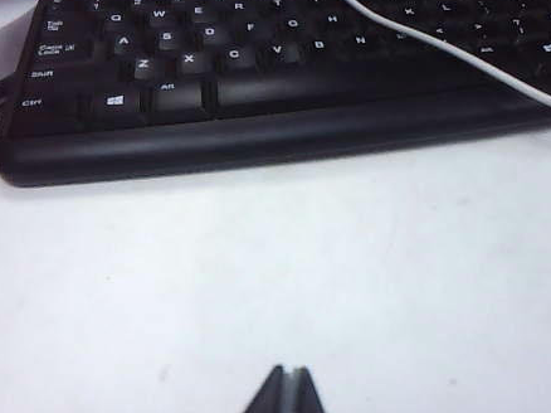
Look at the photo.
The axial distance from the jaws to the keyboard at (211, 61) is 170mm.
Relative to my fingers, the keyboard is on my left.
